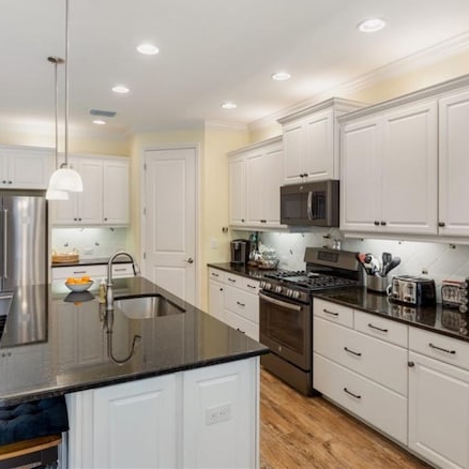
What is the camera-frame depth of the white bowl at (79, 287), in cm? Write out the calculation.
Opposite edges: (65, 286), (93, 284)
Real size across the line of sight ≈ 22.0 cm
Size in the image = √((93 − 65)² + (286 − 284)²) = 28 px
Focal length ≈ 390 px
Distance = focal length × real size / size in the image = 390 × 22.0 / 28 = 306.4 cm
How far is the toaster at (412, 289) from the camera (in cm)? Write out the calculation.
Opposite edges: (388, 289), (436, 292)
Real size across the line of sight ≈ 34.4 cm
Size in the image = √((436 − 388)² + (292 − 289)²) = 48 px
Distance = focal length × real size / size in the image = 390 × 34.4 / 48 = 279.5 cm
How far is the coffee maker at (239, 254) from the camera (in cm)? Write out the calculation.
Opposite edges: (240, 238), (240, 265)
Real size across the line of sight ≈ 35.0 cm
Size in the image = 265 − 238 = 27 px
Distance = focal length × real size / size in the image = 390 × 35.0 / 27 = 505.6 cm
